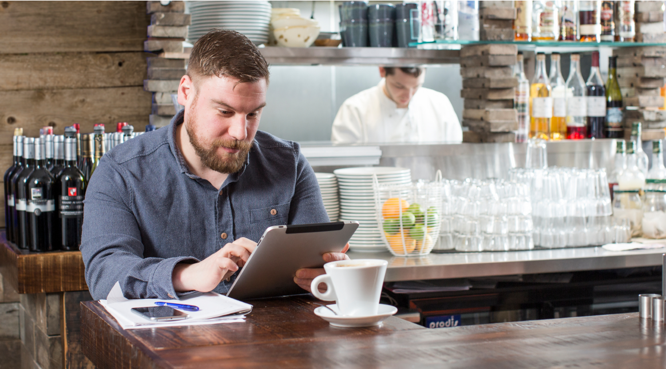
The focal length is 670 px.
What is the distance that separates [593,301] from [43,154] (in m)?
2.03

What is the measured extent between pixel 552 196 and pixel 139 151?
1.59 m

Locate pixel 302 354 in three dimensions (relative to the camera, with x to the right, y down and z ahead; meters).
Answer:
(-0.04, 0.24, 0.95)

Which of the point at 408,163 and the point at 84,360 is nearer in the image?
the point at 84,360

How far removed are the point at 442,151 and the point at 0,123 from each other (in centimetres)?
174

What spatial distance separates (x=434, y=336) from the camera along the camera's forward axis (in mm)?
1058

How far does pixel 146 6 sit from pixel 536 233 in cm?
176

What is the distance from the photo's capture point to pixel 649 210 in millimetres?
2688

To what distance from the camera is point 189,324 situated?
1123 mm

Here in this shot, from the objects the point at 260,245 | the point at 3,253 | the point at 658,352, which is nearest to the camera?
the point at 658,352

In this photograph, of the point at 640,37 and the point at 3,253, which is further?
the point at 640,37

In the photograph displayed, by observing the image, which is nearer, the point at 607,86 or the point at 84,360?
the point at 84,360

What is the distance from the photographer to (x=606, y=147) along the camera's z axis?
2988 mm

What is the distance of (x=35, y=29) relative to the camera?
255 centimetres

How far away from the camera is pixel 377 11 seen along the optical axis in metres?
2.67

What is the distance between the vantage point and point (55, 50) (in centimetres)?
258

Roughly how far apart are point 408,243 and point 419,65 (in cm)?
88

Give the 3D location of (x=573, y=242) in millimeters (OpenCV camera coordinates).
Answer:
(902, 218, 2516)

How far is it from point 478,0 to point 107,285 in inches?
76.0

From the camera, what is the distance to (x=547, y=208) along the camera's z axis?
8.21 ft

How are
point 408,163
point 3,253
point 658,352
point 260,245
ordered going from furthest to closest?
point 408,163
point 3,253
point 260,245
point 658,352

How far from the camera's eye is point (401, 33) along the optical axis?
271 cm

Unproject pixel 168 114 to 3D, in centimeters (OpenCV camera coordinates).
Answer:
(-62, -27, 254)
